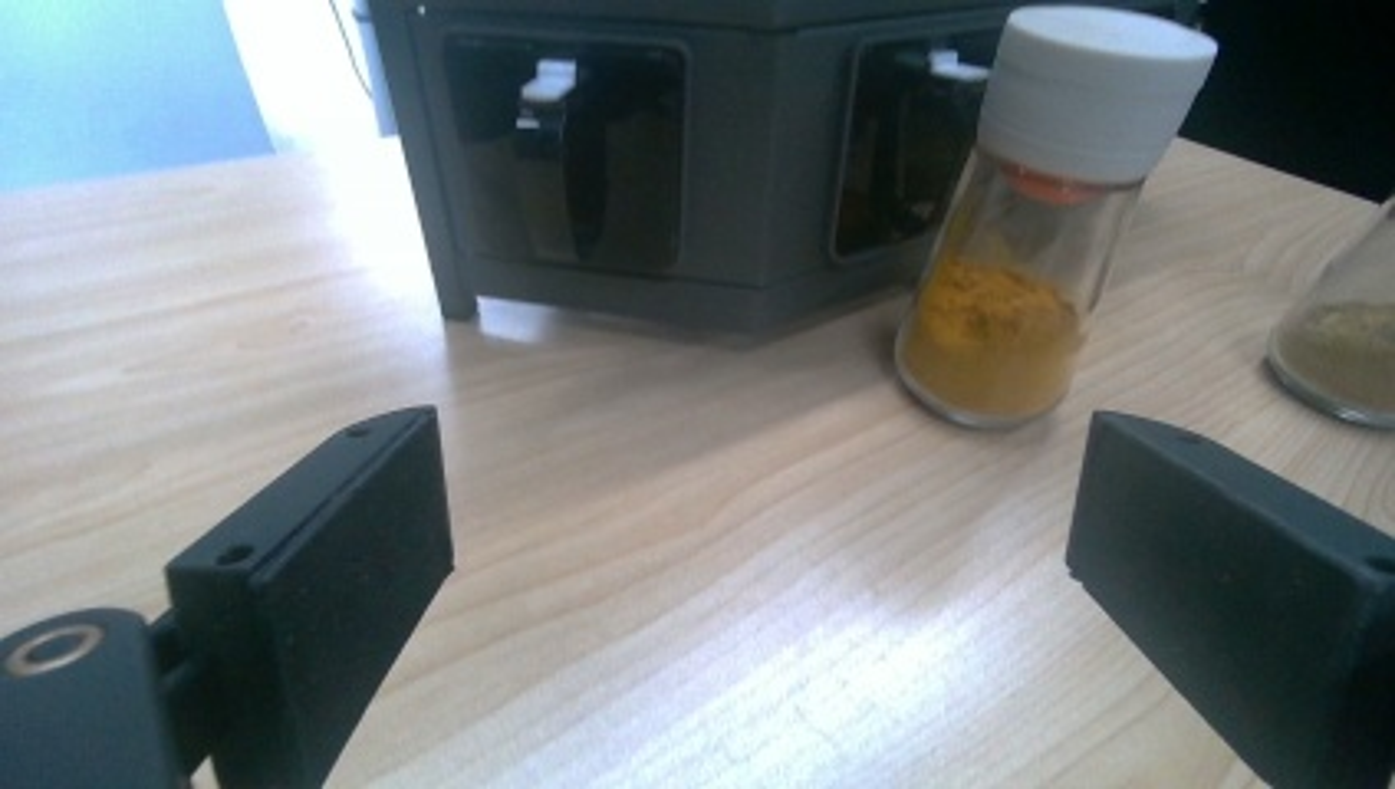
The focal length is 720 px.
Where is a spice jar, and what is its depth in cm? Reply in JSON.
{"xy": [1100, 70], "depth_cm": 19.1}
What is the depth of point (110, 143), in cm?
135.3
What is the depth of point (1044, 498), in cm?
25.2
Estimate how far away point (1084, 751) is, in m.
0.186
